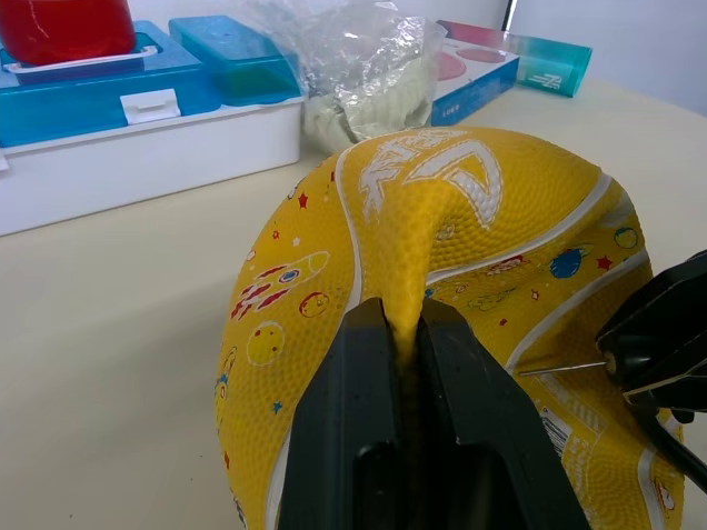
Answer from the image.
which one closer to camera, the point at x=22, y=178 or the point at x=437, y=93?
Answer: the point at x=22, y=178
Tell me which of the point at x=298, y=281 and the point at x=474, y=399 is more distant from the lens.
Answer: the point at x=298, y=281
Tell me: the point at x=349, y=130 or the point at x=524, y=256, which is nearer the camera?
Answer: the point at x=524, y=256
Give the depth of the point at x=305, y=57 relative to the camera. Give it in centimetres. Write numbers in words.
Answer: thirty-six centimetres
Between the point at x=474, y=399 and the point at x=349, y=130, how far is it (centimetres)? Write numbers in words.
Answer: thirty-three centimetres
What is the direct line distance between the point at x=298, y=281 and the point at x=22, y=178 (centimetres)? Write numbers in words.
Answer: twenty-eight centimetres
